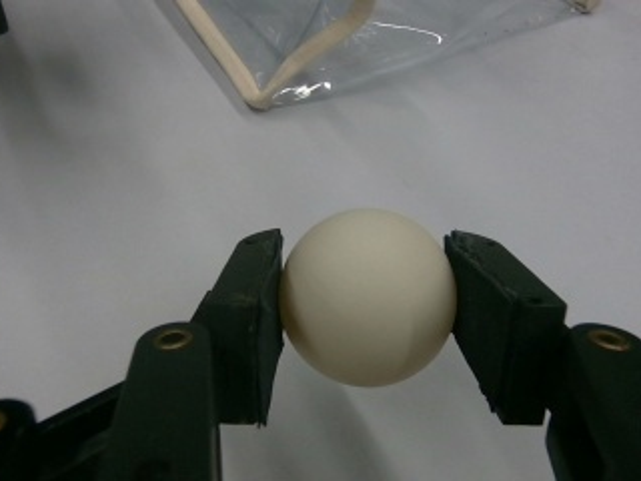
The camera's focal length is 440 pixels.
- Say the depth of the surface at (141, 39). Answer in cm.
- 23.4cm
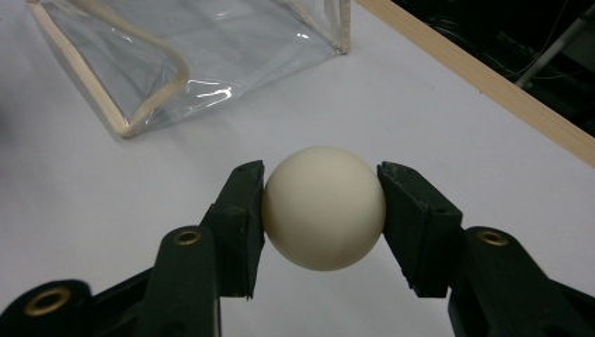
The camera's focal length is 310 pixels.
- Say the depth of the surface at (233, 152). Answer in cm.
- 24.1cm
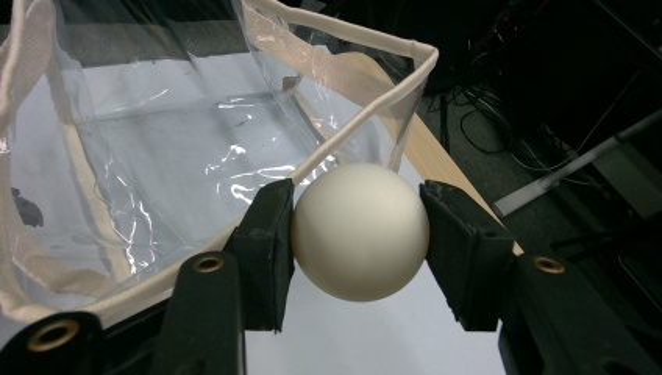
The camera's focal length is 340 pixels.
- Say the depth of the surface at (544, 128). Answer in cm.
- 170.7cm
